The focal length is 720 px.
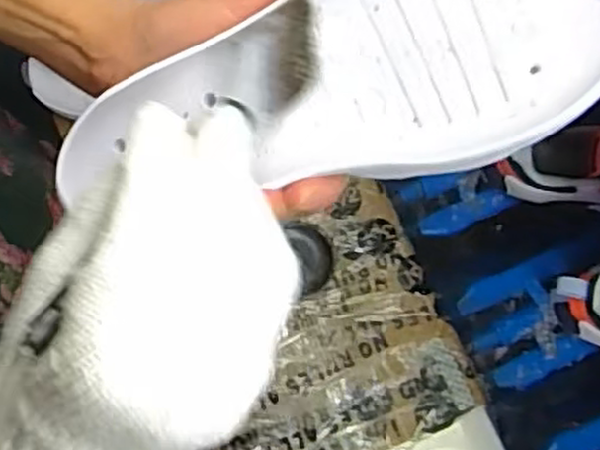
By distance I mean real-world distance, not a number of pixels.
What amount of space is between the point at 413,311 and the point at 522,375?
0.387 feet

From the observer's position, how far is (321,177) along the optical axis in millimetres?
280

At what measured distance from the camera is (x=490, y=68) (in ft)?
0.886

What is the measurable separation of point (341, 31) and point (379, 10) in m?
0.016

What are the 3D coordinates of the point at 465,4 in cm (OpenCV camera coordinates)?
(5.9, -8.1, 27.0)

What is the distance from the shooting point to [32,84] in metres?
0.587

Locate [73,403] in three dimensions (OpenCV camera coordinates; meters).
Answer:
(-0.062, 0.048, 0.193)

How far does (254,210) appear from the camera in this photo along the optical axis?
23.6 cm

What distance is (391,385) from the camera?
0.618 metres

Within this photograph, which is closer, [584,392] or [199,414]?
[199,414]

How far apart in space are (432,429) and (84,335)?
18.71 inches

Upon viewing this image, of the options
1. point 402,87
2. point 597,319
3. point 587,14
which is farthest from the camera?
point 597,319

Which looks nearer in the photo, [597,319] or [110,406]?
[110,406]

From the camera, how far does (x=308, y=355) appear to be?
0.614 metres

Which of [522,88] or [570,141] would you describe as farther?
[570,141]

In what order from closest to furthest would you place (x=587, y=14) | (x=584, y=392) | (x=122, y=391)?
1. (x=122, y=391)
2. (x=587, y=14)
3. (x=584, y=392)

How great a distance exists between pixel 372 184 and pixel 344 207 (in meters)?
0.031

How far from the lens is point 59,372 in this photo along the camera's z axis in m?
0.192

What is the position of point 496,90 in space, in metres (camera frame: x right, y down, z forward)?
(0.069, -0.049, 0.270)

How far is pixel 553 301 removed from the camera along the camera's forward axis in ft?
2.139

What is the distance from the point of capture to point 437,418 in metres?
0.621

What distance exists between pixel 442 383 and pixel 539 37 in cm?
41.0
